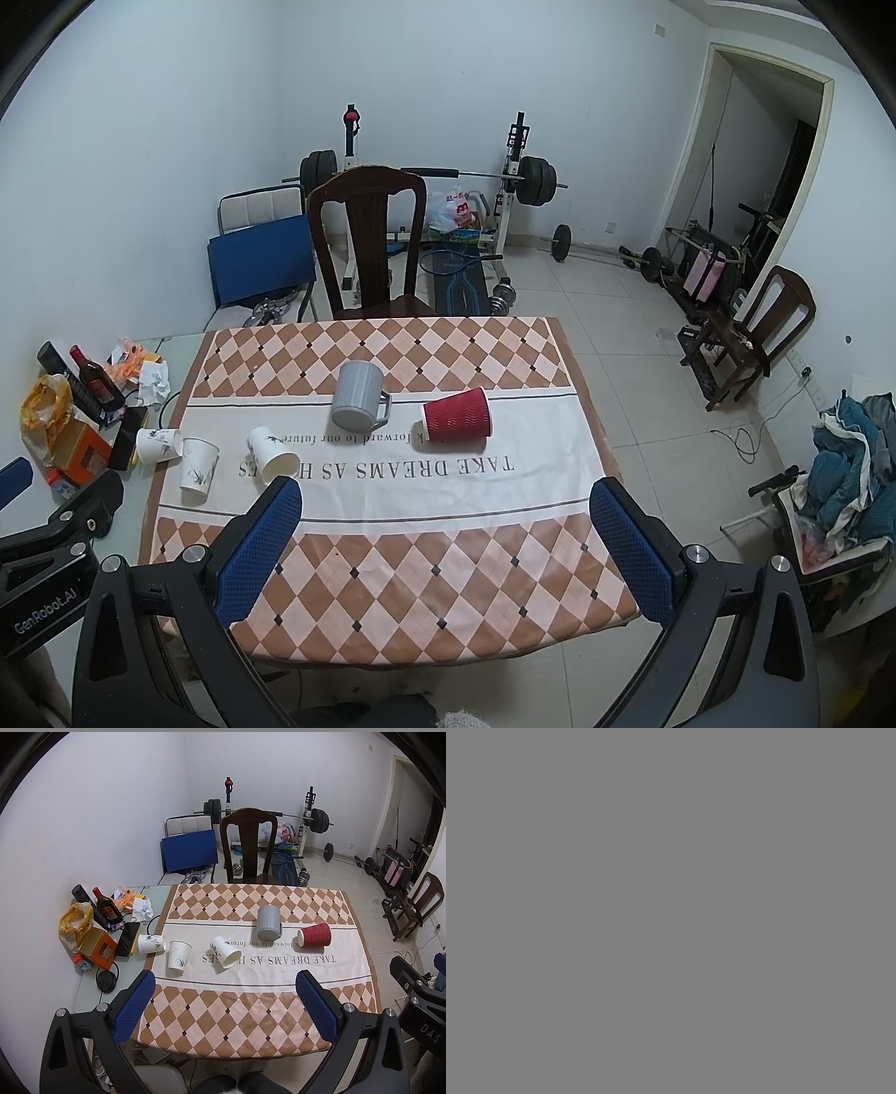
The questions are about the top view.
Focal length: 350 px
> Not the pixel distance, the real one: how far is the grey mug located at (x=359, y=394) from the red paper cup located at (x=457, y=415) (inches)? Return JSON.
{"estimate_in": 6.4}
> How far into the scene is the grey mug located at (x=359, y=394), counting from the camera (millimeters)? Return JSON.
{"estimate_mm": 556}
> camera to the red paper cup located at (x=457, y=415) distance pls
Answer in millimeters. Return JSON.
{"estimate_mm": 552}
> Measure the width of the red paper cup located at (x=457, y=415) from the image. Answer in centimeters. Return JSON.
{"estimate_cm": 11.0}
